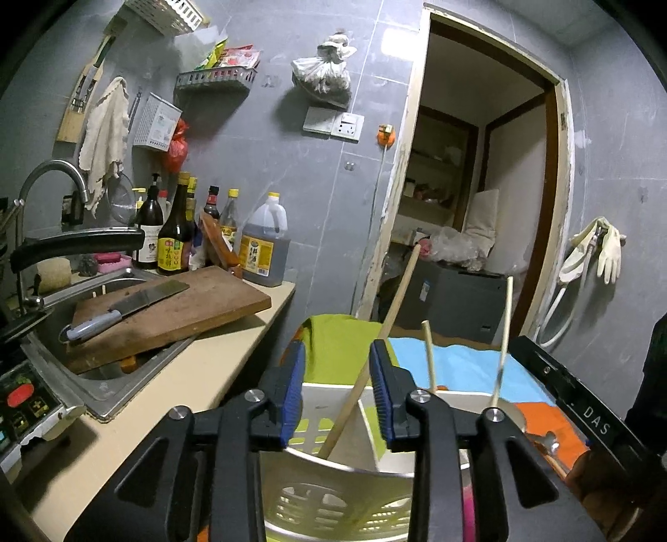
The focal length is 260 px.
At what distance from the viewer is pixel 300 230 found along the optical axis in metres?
0.74

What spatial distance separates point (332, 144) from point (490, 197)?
1.33 metres

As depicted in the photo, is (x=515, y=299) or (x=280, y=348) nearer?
(x=280, y=348)

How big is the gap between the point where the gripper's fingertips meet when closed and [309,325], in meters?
0.38

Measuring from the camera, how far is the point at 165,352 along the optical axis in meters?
0.29

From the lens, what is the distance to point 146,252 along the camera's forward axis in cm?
54.2

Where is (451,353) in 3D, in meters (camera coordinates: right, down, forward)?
(0.233, 0.144, 0.462)

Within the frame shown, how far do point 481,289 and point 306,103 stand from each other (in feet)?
3.71

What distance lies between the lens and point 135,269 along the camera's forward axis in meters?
0.53

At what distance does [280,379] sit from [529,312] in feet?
3.64

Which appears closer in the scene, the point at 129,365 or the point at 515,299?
the point at 129,365

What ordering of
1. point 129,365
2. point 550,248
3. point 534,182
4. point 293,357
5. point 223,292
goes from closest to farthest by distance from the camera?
point 293,357, point 129,365, point 223,292, point 550,248, point 534,182

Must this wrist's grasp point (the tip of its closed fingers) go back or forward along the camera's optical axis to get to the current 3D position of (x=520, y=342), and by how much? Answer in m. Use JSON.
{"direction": "forward", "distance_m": 0.025}

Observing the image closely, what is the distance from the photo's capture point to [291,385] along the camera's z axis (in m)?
0.09

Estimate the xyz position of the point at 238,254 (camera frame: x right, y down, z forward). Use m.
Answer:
(-0.277, -0.076, 0.698)

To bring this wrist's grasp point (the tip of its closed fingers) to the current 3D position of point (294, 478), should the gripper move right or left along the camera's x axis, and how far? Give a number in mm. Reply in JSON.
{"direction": "left", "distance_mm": 20}

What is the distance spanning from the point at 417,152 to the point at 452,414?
217.2 centimetres

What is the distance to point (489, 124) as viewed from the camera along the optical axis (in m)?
1.51

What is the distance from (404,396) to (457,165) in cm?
223.9

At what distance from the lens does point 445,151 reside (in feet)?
5.95

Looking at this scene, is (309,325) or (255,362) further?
(255,362)

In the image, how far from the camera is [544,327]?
665mm

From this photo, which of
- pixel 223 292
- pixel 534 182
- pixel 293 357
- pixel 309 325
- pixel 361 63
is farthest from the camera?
pixel 534 182

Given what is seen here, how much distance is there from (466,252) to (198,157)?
50.30 inches

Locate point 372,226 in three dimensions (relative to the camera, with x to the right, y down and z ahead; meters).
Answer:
(0.110, -0.163, 0.737)

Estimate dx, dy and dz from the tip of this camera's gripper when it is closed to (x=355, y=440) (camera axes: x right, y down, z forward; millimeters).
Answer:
(13, 61, 3)

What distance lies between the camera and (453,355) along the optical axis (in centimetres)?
45.3
